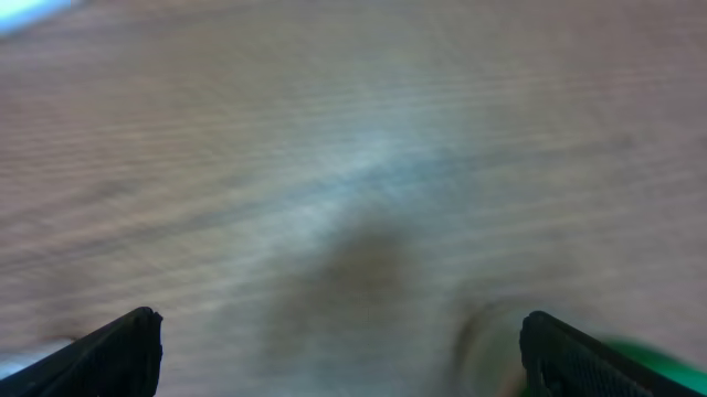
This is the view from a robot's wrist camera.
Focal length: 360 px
<question>Camera-to-spot at <70, 352> range? Give it in centimeters.</question>
<answer>6.8 cm</answer>
<question>Estimate how far from the lens the spot at <651, 46> is. Give it in centimeters.</question>
<answer>18.0 cm</answer>
<question>Camera distance of the spot at <204, 279>? Give it in centimeters.</question>
<answer>18.1 cm</answer>
<question>Guess how far the spot at <273, 260> is from the lens. Give it in centimeters.</question>
<answer>18.0 cm</answer>
